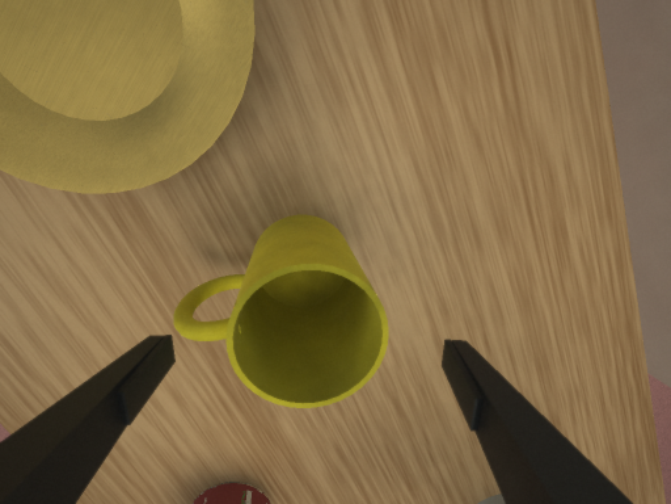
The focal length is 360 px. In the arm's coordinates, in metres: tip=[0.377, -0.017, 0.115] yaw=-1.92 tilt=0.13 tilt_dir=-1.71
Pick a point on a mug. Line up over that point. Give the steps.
Mug: pixel (296, 316)
Where the gripper would land: (300, 252)
Error right in the picture ≈ -0.003 m
Error up in the picture ≈ -0.044 m
Picture right, in the arm's axes = (cos(yaw), sin(yaw)) = (cos(-1.92), sin(-1.92)) = (-0.342, -0.940)
Picture up, in the arm's axes = (-sin(yaw), cos(yaw)) = (0.940, -0.342)
Move = error right × picture right + error up × picture up = -0.003 × (-0.342, -0.940) + (-0.044) × (0.940, -0.342) = (-0.040, 0.018) m
Target = tip + move = (0.377, -0.017) + (-0.040, 0.018) = (0.337, 0.001) m
Length of the move = √((-0.040)² + 0.018²) = 0.044 m
Already lined up (within 0.02 m)? 0.044 ≥ 0.02, so no
